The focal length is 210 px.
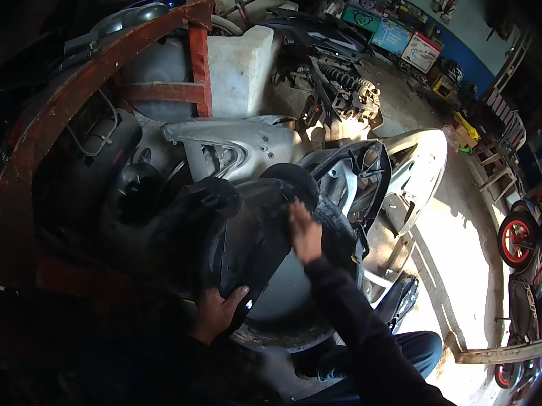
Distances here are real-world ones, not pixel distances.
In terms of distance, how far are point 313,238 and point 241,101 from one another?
0.662 m

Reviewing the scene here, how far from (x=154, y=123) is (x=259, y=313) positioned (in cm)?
99.4

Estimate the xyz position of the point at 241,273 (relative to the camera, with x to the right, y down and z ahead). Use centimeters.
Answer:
(-5.4, 13.0, 36.6)

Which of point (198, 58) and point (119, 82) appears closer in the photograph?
point (198, 58)

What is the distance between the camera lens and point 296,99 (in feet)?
3.778

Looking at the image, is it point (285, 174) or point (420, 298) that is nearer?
point (285, 174)

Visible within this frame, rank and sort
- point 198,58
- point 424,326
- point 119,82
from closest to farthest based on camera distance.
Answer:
point 198,58
point 119,82
point 424,326

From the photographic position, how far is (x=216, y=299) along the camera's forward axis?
0.317 m

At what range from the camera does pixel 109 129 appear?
0.553 metres

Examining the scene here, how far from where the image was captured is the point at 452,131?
1.276 meters

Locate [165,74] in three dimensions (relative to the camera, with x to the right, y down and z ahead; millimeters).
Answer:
(-446, -560, 690)

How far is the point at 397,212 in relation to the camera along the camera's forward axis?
936mm

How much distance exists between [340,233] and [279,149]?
14.29 inches

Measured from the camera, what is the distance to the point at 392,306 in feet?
2.215

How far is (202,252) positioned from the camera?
0.495m

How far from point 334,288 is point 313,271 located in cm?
6.2

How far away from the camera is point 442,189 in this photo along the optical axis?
3.452ft

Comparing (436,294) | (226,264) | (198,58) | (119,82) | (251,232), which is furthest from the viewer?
(436,294)

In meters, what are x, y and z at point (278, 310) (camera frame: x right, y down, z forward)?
(0.023, 0.317, 0.557)

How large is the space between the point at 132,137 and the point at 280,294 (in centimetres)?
78.9

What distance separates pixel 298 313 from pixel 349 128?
0.634 meters

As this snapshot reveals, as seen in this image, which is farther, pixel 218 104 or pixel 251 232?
pixel 218 104

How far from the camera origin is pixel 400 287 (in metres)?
0.718
